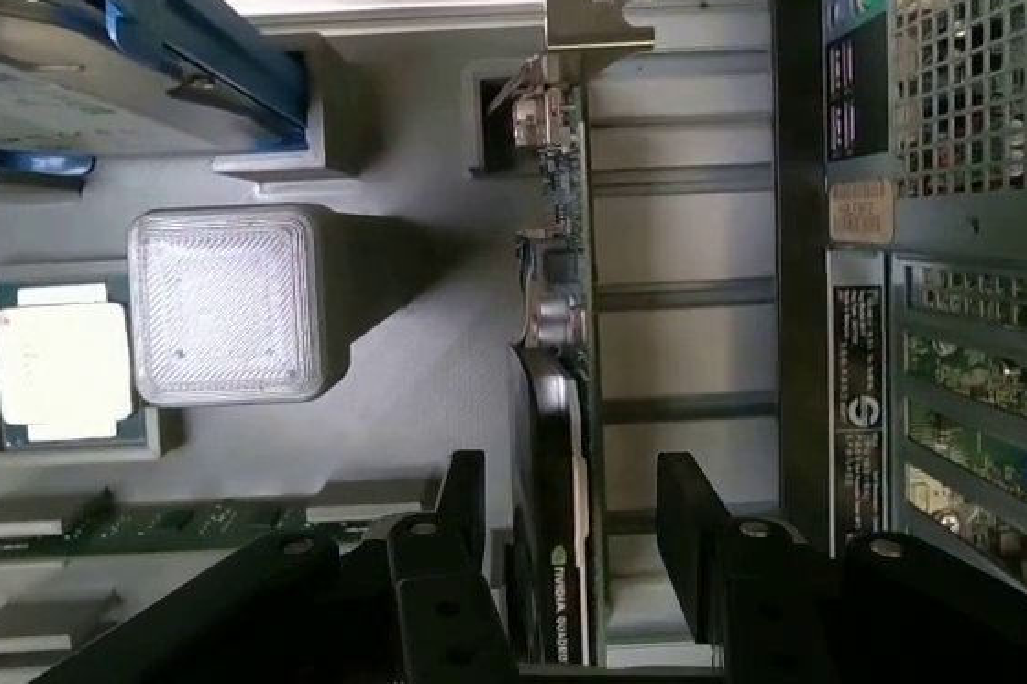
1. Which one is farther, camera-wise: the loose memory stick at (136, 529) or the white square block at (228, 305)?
Farther: the loose memory stick
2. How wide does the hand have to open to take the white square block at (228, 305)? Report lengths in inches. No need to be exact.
Somewhere near 1 in.
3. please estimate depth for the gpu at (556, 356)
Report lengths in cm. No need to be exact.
Roughly 17 cm from the viewpoint.
